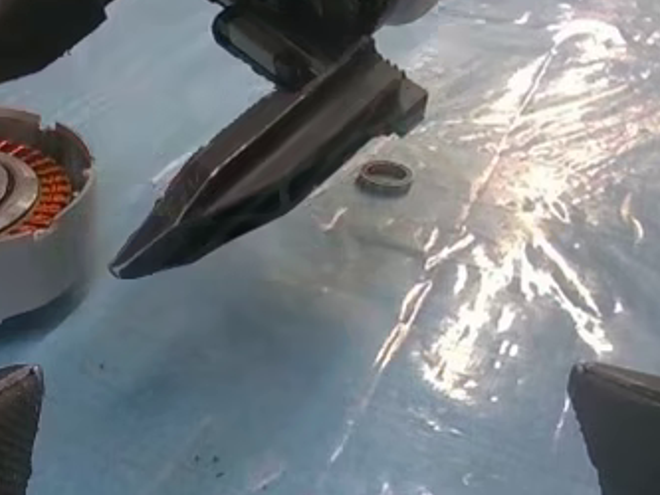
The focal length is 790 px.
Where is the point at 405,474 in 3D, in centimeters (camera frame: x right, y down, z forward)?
(1.8, 5.5, 18.9)

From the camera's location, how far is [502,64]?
1.430 ft

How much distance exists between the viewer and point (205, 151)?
0.19 m

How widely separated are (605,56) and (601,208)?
18.4 cm

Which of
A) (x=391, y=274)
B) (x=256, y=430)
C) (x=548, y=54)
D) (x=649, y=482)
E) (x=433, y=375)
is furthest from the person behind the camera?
(x=548, y=54)

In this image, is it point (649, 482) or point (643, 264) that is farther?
point (643, 264)

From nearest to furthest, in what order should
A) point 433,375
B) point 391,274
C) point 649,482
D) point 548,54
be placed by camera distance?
1. point 649,482
2. point 433,375
3. point 391,274
4. point 548,54

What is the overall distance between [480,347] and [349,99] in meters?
0.08

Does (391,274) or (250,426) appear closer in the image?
(250,426)

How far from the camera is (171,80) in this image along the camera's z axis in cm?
39.1

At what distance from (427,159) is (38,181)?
0.16m

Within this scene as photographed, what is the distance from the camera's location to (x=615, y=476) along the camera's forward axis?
92 mm

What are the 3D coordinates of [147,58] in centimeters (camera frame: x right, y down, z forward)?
(-9.7, -10.0, 41.3)

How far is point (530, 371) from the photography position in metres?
0.23

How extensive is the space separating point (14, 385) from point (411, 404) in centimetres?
13.8

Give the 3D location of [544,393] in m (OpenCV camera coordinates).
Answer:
(0.058, 0.040, 0.220)

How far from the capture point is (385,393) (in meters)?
0.21

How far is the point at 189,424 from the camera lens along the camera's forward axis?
191mm

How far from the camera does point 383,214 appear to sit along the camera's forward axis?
28.9 centimetres

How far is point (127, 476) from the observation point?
0.567 ft

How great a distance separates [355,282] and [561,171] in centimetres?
12.3

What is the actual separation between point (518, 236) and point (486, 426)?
95 millimetres

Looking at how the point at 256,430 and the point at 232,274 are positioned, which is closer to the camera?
the point at 256,430
